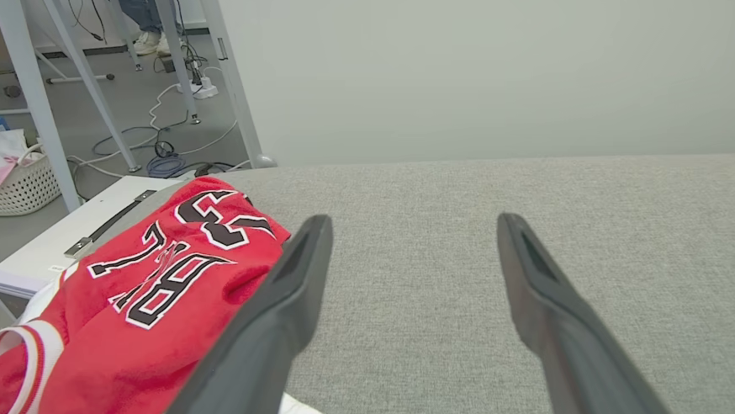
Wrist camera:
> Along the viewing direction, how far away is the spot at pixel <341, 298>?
29.8 cm
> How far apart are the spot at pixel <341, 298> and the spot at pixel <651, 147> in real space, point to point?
62.4 cm
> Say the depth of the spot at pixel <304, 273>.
8.9 cm
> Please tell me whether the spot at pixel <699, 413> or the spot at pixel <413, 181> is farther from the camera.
The spot at pixel <413, 181>
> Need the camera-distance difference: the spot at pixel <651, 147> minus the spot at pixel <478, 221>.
29.6 cm
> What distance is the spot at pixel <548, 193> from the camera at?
37.5 cm
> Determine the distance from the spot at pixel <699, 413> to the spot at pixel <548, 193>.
21.4 cm
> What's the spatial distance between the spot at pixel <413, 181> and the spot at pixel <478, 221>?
9.7 cm
